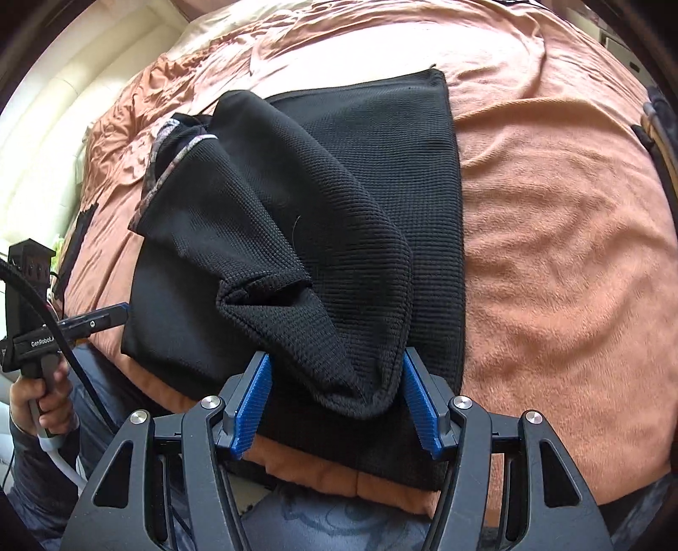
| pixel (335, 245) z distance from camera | 14 centimeters |
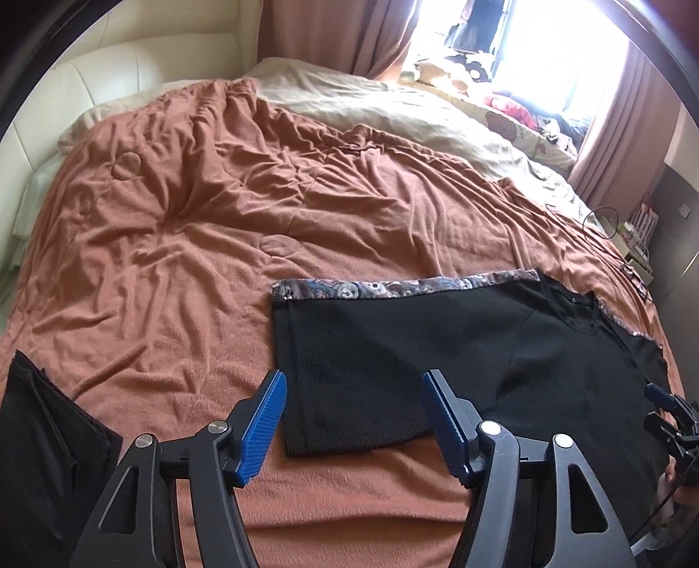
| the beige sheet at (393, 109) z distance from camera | 63 centimeters |
